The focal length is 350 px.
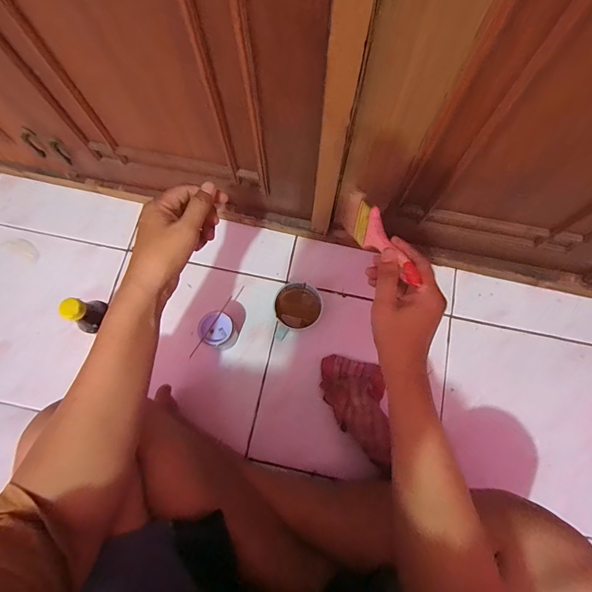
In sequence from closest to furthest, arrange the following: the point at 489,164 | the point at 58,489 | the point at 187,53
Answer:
the point at 58,489 < the point at 187,53 < the point at 489,164

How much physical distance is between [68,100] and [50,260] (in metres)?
0.313

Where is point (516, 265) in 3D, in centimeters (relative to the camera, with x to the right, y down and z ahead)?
(37.2, -5.1, 59.5)

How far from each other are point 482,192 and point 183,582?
0.571 m

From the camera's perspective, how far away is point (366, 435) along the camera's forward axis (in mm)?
510

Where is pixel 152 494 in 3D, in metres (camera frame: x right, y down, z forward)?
(-0.163, 0.225, 0.399)

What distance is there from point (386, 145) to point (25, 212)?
0.717 meters

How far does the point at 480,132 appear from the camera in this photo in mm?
359

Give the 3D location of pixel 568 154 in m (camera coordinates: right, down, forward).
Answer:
(0.285, -0.148, 0.369)

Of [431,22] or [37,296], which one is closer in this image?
[431,22]

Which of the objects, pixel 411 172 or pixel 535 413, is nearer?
pixel 411 172

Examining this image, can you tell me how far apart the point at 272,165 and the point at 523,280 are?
485 mm

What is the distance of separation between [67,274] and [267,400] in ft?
1.430

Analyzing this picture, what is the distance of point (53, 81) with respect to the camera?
1.405ft

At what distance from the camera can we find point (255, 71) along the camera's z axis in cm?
35.3

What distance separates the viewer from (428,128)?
1.218 ft

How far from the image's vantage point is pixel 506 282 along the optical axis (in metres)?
0.643

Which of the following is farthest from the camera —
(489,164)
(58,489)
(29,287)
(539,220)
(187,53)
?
(29,287)

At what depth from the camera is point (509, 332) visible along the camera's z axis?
24.05 inches

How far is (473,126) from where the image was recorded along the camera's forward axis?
355 mm

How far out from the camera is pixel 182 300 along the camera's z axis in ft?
2.046

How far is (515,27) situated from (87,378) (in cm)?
46.2

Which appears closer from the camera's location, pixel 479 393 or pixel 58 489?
pixel 58 489
